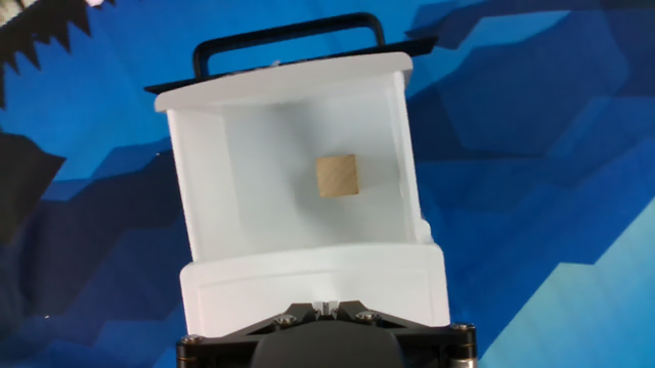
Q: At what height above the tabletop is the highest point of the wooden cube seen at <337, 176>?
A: 13.5 cm
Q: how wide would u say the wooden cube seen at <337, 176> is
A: 3.0 cm
